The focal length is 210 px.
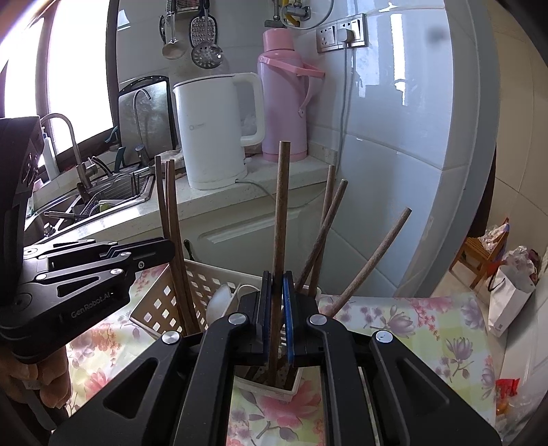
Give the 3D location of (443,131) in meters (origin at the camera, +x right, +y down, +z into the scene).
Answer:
(0.275, -0.156, 0.238)

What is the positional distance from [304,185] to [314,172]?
4.3 cm

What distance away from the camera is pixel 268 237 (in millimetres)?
600

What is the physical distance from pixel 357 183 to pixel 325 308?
1.051 ft

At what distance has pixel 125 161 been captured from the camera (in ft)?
2.30

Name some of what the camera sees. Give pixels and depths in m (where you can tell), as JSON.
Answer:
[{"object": "white bag", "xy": [510, 292]}, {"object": "white spoon", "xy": [219, 302], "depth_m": 0.177}]

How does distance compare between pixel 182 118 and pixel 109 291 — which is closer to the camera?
pixel 109 291

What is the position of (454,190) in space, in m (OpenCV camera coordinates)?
(0.393, -0.080, 0.334)

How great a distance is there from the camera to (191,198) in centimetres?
42.5

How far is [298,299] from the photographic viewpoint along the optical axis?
0.10 meters

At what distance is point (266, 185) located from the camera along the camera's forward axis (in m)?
0.48

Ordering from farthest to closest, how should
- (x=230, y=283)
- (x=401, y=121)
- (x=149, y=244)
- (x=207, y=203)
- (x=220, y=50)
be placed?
1. (x=220, y=50)
2. (x=207, y=203)
3. (x=401, y=121)
4. (x=230, y=283)
5. (x=149, y=244)

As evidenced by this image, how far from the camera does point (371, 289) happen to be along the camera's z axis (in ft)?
1.77

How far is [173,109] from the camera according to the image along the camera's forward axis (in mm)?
667

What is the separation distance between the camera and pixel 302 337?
0.07 meters

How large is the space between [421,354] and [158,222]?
1.789 feet

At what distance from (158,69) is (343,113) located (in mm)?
779

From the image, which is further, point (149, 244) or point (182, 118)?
point (182, 118)
